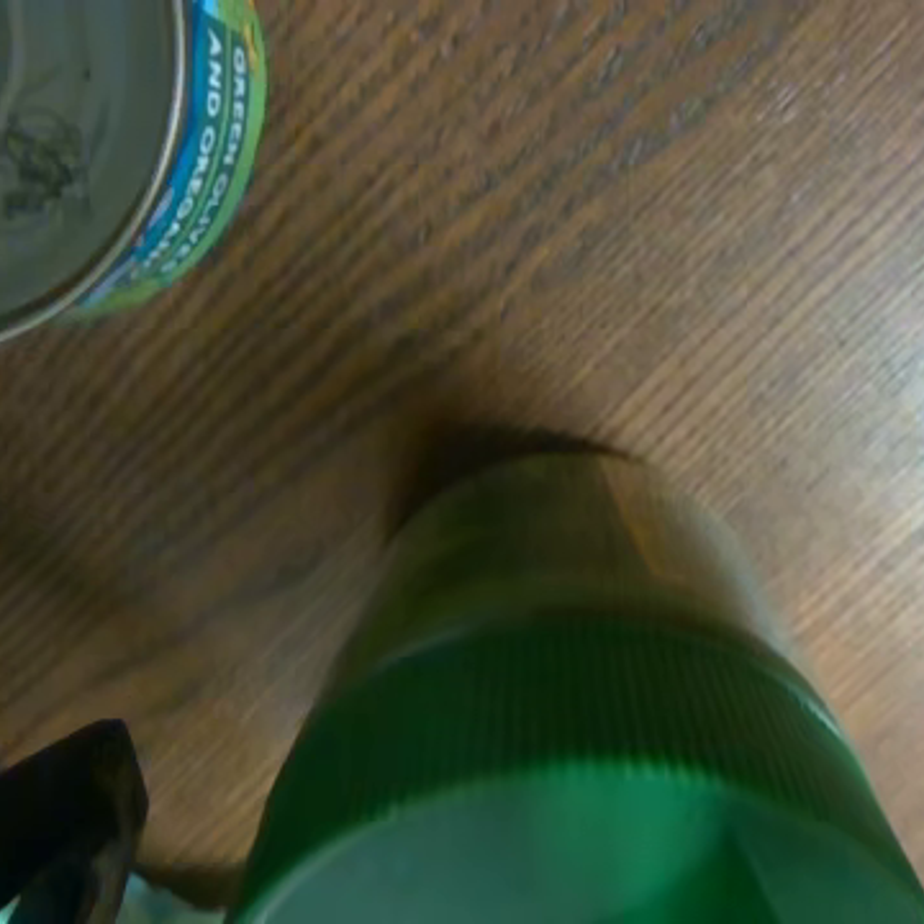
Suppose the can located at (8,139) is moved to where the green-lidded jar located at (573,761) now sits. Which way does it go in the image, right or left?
Right
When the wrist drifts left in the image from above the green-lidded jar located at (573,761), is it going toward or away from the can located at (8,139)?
Toward
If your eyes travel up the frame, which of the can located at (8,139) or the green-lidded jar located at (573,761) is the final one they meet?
The can
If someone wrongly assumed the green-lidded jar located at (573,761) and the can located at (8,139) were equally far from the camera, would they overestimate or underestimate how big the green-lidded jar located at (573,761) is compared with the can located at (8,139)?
Overestimate
